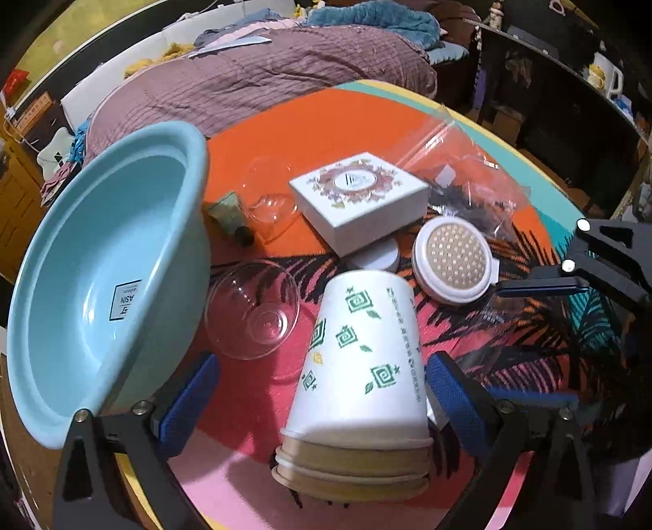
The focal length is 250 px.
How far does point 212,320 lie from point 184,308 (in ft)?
0.194

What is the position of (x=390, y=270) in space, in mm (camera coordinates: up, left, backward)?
(7, -47, -167)

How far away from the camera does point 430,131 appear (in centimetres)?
18.4

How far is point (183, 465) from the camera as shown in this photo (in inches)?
4.85

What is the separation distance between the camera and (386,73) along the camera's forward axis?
22.40 inches

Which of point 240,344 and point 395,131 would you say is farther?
point 395,131

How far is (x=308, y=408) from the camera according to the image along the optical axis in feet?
0.298

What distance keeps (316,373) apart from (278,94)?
578mm

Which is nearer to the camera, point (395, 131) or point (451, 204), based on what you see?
point (451, 204)

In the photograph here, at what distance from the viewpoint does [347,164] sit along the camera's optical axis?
17.9 centimetres

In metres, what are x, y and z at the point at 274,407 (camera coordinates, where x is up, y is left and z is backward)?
(-0.080, 0.030, -0.142)

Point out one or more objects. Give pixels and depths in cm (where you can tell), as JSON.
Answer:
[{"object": "blue basin", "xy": [94, 277]}, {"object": "fallen paper cups", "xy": [359, 367], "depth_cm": 9.3}]

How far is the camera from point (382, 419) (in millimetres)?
80

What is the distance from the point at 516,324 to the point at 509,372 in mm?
37

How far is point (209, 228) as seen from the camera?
209 mm

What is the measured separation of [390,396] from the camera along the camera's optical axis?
0.281 feet

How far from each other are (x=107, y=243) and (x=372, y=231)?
0.277 meters

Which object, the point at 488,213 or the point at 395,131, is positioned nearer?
the point at 488,213
